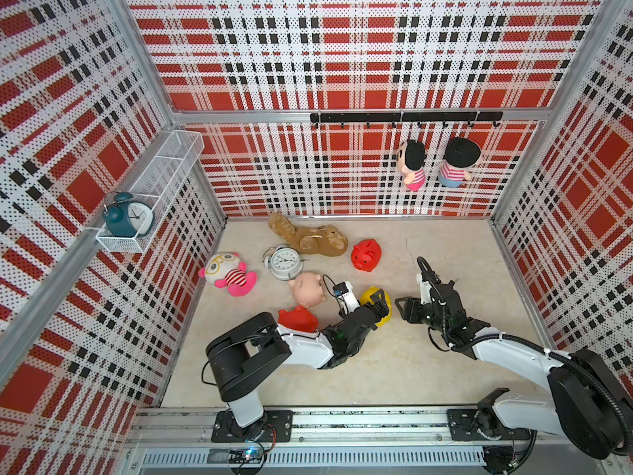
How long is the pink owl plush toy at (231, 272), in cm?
19.3
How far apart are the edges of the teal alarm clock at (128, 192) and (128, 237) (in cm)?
10.9
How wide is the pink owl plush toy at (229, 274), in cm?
11.4
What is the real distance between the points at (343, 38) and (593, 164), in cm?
75.3
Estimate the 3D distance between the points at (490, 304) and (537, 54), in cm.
75.1
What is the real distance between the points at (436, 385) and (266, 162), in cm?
93.2
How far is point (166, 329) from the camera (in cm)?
90.5
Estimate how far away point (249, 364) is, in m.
0.46
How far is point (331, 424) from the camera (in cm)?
76.3
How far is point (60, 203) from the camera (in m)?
0.57
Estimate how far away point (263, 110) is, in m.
0.92
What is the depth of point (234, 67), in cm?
82.2
